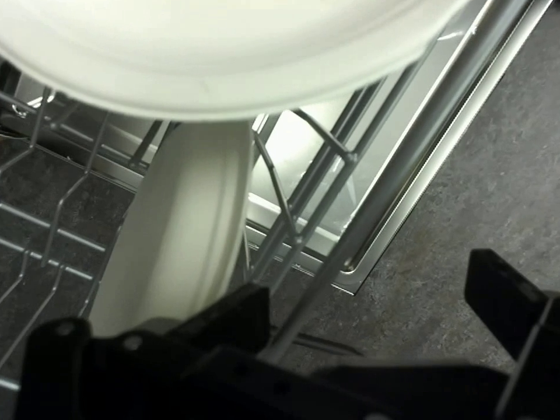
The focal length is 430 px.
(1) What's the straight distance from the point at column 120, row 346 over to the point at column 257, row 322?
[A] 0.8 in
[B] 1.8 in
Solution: B
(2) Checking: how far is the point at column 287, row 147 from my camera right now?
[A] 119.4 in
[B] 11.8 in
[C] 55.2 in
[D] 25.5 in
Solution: D
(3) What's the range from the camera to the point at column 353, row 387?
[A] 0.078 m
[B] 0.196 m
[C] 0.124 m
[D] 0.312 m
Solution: A
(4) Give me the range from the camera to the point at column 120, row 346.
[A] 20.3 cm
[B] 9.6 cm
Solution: B
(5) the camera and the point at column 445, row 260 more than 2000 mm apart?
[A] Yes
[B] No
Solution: B
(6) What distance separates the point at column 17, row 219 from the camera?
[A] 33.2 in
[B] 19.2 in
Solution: A
